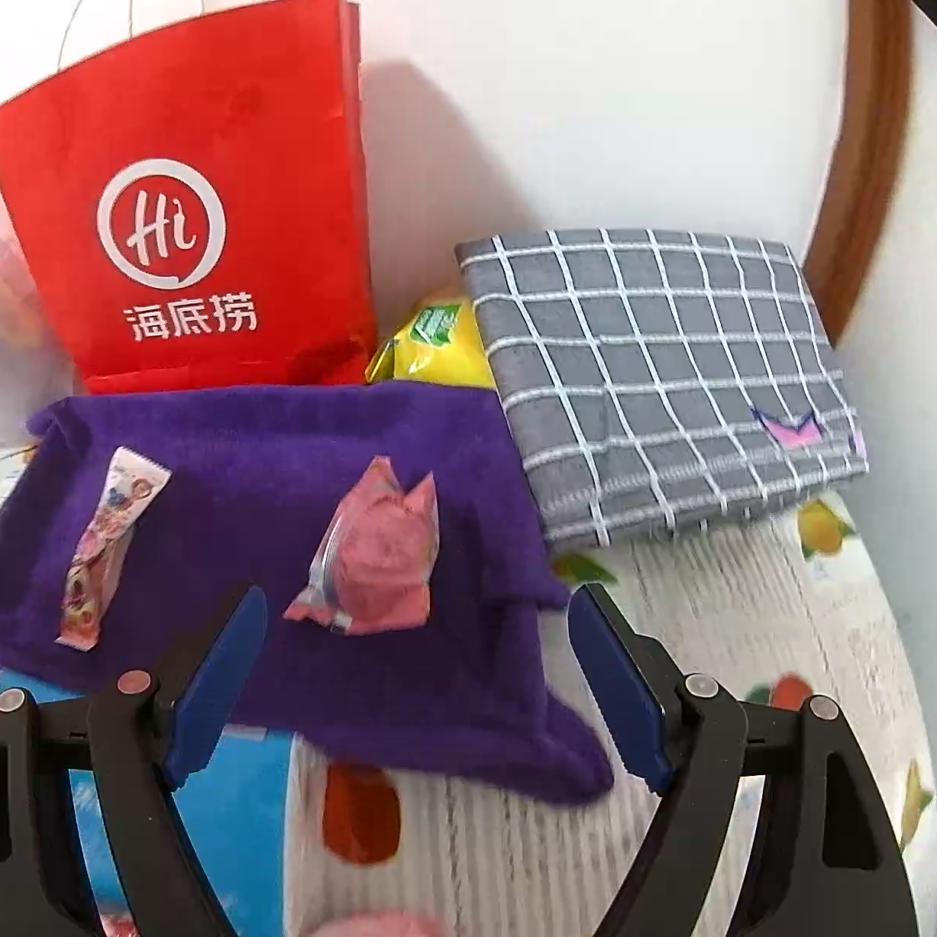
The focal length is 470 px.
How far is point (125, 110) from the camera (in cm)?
15.3
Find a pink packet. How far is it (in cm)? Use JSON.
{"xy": [134, 479], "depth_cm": 24.6}
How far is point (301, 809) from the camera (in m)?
0.132
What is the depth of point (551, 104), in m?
0.271
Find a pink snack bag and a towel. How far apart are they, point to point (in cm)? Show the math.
Pink snack bag: pixel (368, 583), depth: about 19.2 cm
Towel: pixel (453, 697), depth: about 18.5 cm
Offset across the image: about 6.2 cm
Depth offset = 19.2 - 18.5 = 0.7 cm
Total distance = sqrt(offset across the image^2 + depth offset^2) = sqrt(6.2^2 + 0.7^2) = 6.2 cm
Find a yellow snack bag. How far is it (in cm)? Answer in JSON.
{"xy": [440, 345], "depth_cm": 30.2}
